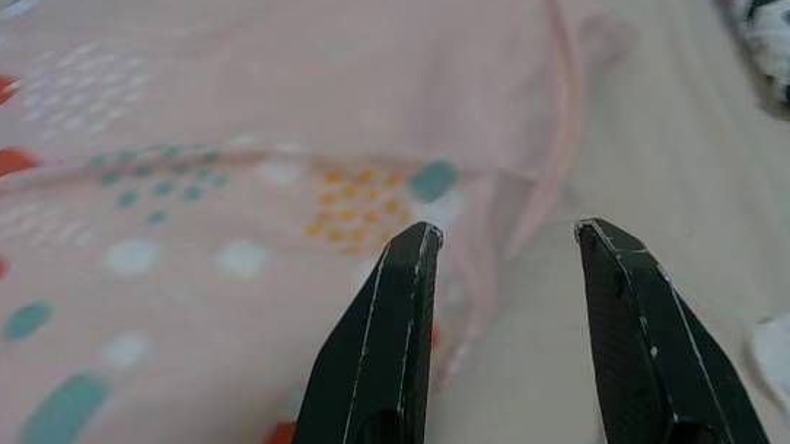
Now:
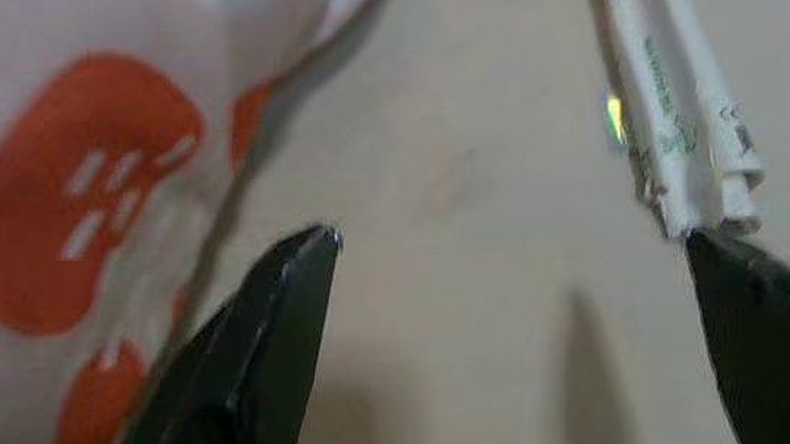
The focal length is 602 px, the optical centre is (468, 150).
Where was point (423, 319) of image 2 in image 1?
out of view
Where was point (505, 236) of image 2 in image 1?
out of view
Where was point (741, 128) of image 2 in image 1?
out of view
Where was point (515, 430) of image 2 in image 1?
out of view
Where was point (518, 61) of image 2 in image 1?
[542, 408]
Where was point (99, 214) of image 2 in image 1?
out of view
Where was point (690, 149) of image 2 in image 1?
out of view
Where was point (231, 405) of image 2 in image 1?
on the gripper
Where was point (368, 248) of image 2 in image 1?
out of view
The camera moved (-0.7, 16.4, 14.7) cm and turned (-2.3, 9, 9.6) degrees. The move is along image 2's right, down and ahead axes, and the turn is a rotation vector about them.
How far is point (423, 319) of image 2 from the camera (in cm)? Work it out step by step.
Same point in image 1: out of view, so can't triangulate
Estimated depth ≈ 16.1 cm
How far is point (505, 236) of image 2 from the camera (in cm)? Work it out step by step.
Same point in image 1: out of view, so can't triangulate
Estimated depth ≈ 17.6 cm
